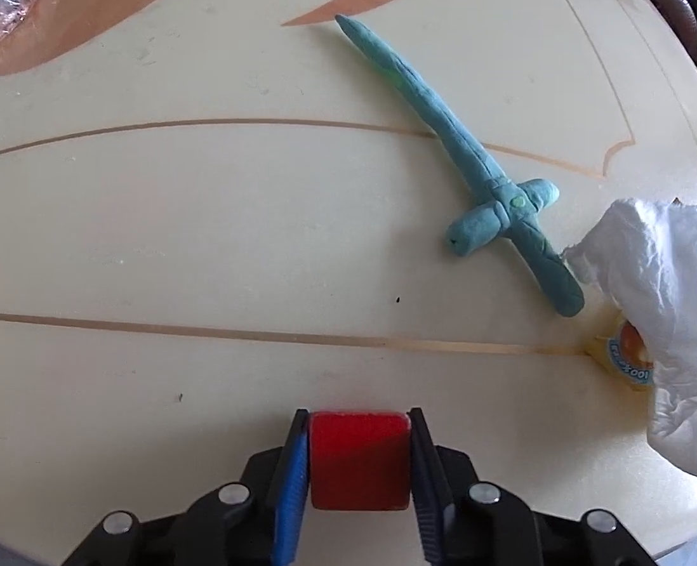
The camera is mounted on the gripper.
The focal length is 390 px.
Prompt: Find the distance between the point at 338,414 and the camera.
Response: approximately 0.108 m

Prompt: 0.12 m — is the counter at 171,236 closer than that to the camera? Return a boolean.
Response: false

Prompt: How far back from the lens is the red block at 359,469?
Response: approximately 0.102 m

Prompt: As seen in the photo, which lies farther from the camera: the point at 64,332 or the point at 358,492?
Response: the point at 64,332

